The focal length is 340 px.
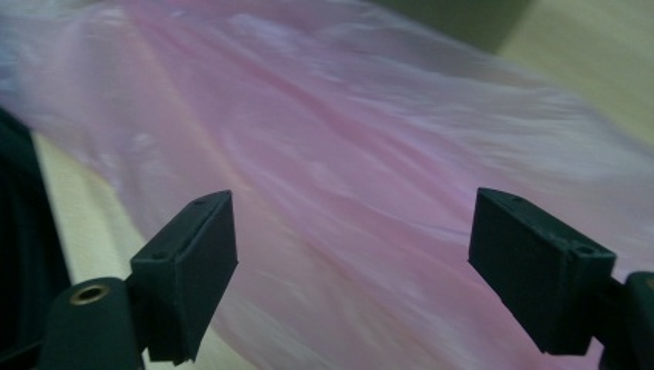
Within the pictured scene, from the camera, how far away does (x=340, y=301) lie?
146mm

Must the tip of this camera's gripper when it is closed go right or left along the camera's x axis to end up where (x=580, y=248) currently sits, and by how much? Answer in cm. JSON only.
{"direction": "right", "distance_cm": 4.2}

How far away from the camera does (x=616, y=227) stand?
185mm

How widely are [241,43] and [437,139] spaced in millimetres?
159

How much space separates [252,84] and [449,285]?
0.171 meters

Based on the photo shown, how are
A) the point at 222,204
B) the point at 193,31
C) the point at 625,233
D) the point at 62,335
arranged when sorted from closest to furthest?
the point at 62,335
the point at 222,204
the point at 625,233
the point at 193,31

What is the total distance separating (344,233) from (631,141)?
0.725ft

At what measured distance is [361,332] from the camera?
0.457ft

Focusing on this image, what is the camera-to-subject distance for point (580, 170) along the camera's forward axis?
20.9 cm

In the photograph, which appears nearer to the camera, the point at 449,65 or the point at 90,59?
the point at 90,59

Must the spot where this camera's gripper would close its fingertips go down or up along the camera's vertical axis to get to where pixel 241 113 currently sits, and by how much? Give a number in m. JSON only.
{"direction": "up", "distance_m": 0.053}

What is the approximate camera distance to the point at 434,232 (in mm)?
171

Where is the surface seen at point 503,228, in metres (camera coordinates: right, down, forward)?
(0.046, 0.011, 0.086)

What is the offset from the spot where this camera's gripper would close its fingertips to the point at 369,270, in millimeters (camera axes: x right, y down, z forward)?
(11, 31, 43)

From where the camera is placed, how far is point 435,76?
0.250 metres

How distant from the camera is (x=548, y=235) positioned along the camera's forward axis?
7.2 cm

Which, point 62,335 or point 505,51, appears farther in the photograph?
point 505,51

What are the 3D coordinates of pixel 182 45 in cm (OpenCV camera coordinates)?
(-10.4, -10.3, 24.3)

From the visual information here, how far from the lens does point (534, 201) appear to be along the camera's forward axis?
0.625ft

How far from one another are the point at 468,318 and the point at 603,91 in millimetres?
239

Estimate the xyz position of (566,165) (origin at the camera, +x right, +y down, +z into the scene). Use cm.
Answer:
(15.3, -1.3, 21.0)

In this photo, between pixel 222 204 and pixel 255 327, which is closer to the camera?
pixel 222 204

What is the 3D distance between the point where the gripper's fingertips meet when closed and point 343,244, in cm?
5.3

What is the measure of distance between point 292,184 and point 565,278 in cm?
13.2

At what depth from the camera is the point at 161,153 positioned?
182 millimetres

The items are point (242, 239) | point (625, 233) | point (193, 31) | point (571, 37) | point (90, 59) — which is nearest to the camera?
point (242, 239)

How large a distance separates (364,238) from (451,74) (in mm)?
161
